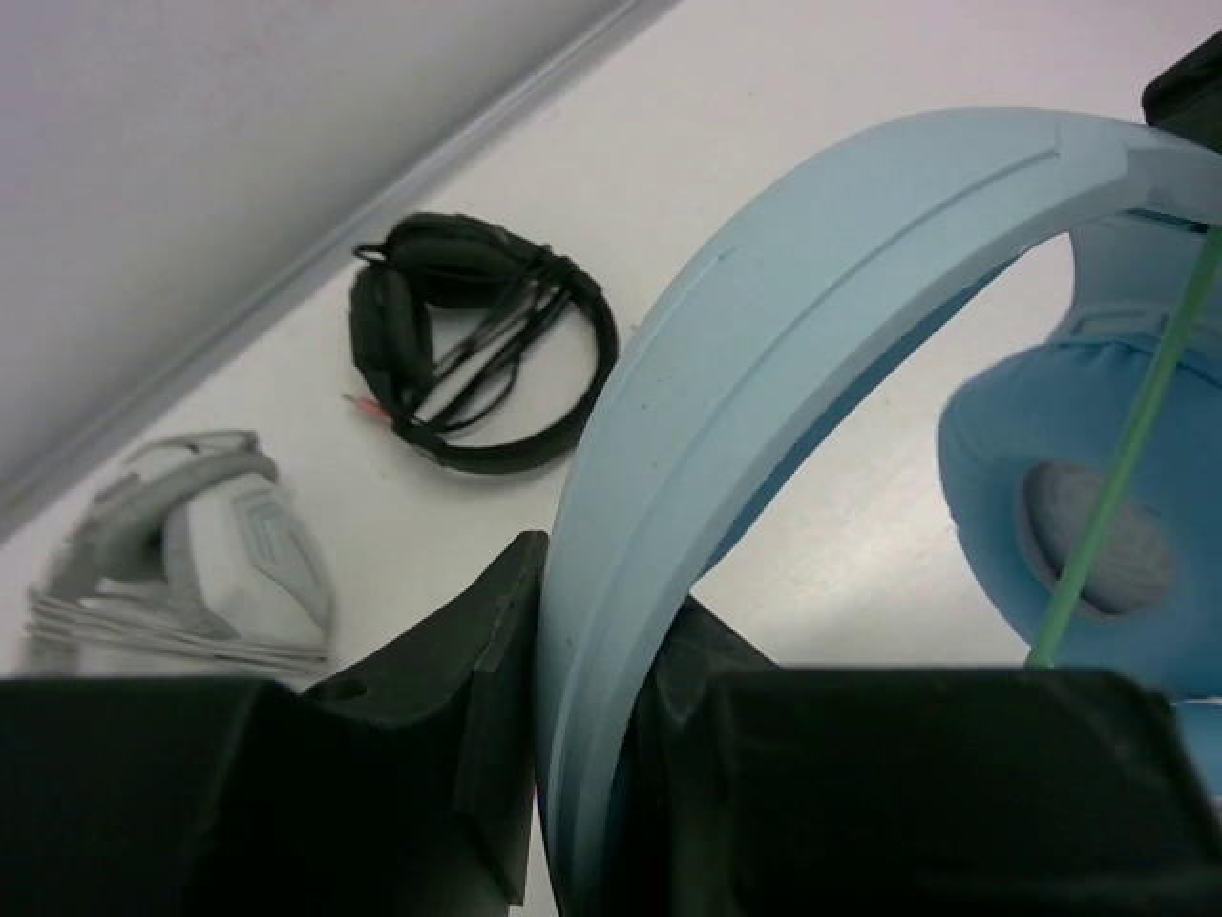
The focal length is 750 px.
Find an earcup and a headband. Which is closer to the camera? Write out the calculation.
Earcup: pixel (1131, 549), depth ≈ 17.0 cm
Headband: pixel (764, 362), depth ≈ 8.4 cm
Depths: 8.4 < 17.0
Closer to the camera: headband
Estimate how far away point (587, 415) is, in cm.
46.7
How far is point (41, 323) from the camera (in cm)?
52.6
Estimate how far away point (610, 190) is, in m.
0.559
